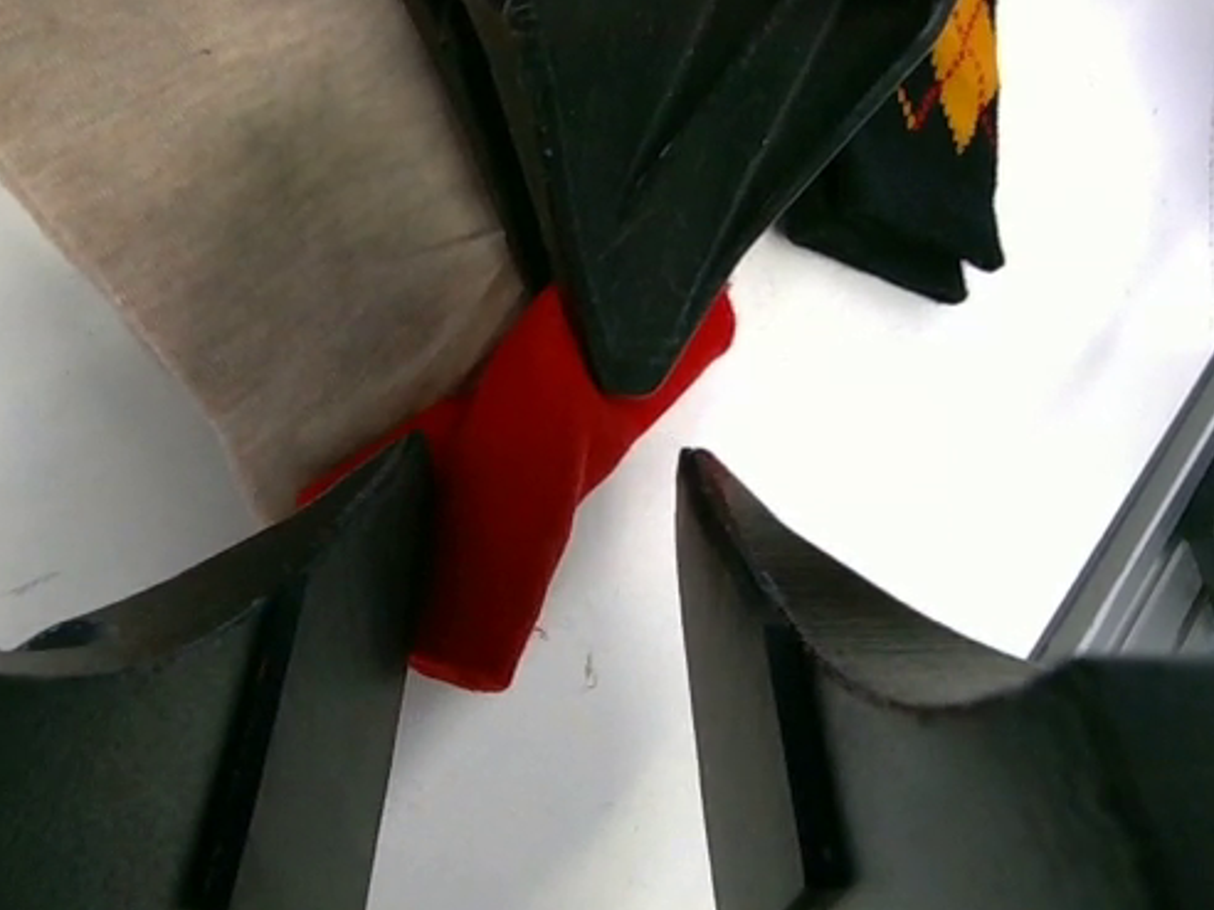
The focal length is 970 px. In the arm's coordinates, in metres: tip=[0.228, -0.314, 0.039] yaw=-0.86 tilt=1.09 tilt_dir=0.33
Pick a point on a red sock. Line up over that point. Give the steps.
Red sock: pixel (534, 437)
Where the gripper would land: (539, 465)
Error right in the image ≈ 0.000 m
Error up in the image ≈ 0.004 m
Image right, in the arm's axes = (cos(yaw), sin(yaw)) = (cos(-0.86), sin(-0.86)) = (0.652, -0.758)
Image up, in the arm's axes = (-sin(yaw), cos(yaw)) = (0.758, 0.652)
Move = error right × image right + error up × image up = 0.000 × (0.652, -0.758) + 0.004 × (0.758, 0.652) = (0.003, 0.003) m
Goal = tip + move = (0.228, -0.314) + (0.003, 0.003) = (0.231, -0.311) m
Length of the move = √(0.003² + 0.003²) = 0.004 m
Lined up already (within 0.02 m)? 0.004 < 0.02, so yes
